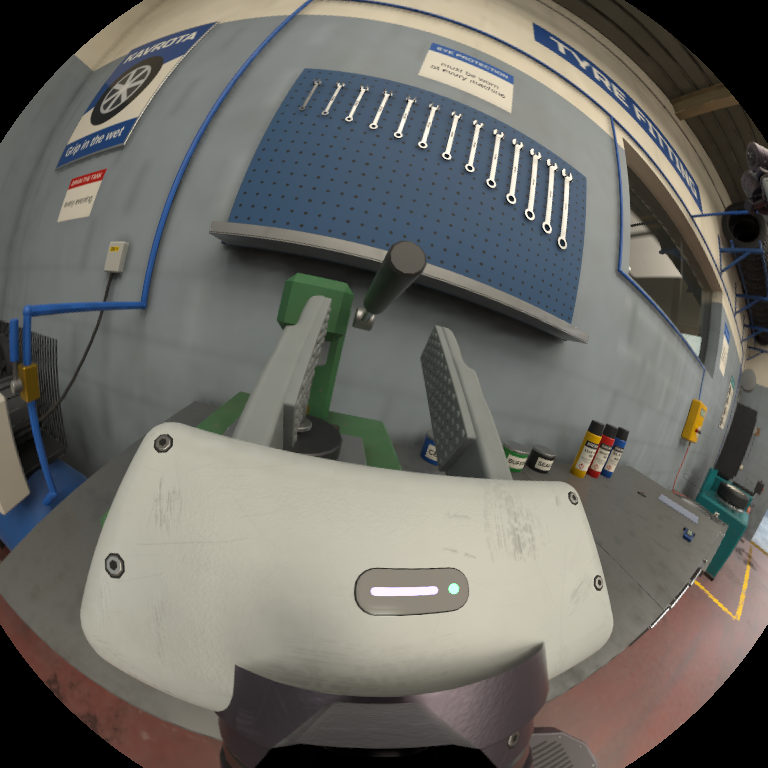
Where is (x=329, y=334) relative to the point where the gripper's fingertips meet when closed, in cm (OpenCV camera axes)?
(-4.9, -1.4, 11.2)

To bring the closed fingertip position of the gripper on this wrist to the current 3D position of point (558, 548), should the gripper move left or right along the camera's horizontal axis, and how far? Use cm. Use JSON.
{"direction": "right", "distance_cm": 4.1}

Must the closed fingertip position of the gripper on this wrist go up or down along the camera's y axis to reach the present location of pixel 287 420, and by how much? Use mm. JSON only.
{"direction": "down", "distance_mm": 44}

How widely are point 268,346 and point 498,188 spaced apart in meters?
0.813

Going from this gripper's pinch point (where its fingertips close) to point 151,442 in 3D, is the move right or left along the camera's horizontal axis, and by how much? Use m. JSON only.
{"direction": "left", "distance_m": 0.041}

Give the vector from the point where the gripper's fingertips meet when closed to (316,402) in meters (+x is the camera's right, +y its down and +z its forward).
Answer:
(-0.119, 0.067, 0.338)

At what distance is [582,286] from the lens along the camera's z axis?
0.758m

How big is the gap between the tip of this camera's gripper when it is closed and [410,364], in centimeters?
60.0

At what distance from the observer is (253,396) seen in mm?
68

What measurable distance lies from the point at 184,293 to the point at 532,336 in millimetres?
1052

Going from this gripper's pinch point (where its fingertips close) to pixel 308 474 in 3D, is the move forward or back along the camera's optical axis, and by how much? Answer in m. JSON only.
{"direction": "back", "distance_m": 0.098}

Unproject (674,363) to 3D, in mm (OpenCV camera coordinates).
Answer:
(1749, -123, 968)

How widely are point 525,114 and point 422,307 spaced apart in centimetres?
93.3

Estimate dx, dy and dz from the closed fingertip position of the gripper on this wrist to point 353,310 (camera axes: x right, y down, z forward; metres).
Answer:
(-0.076, -0.155, 0.539)

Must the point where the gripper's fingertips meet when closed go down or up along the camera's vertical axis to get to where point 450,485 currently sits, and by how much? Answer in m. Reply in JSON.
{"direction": "down", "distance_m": 0.054}

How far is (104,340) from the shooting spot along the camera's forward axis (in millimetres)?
564

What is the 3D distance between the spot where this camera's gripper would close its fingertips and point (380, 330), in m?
0.571

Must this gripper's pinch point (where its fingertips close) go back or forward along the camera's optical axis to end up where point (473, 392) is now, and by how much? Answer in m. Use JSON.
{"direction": "back", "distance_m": 0.044}

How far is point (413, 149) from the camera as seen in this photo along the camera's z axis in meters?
0.566

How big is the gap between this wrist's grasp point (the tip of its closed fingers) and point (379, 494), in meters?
0.110
